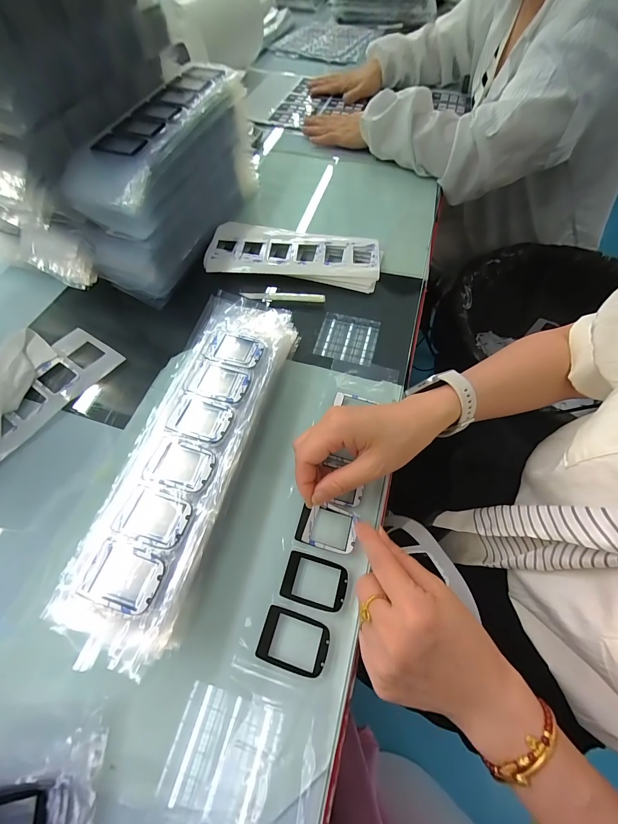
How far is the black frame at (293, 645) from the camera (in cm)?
24.2
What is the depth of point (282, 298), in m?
0.407
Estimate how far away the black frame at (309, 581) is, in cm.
26.1
